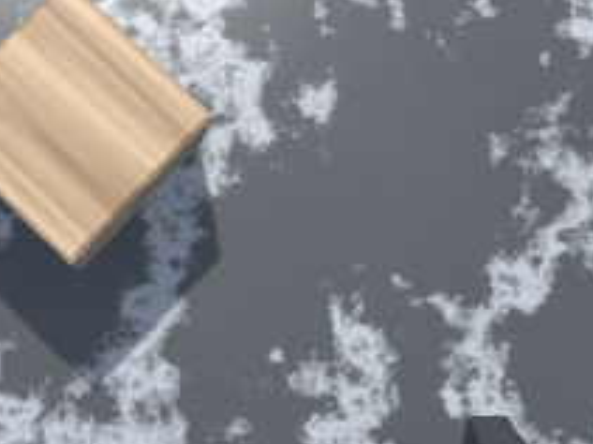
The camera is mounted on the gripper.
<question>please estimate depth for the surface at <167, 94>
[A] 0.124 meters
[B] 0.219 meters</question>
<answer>[B]</answer>
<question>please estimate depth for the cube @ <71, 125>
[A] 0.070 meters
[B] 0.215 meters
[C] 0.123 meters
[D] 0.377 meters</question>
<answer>[B]</answer>
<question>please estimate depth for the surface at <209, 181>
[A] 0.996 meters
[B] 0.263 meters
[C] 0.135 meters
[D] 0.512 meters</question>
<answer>[B]</answer>
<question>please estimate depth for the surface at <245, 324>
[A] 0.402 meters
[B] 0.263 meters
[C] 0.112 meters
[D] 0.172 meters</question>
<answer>[B]</answer>
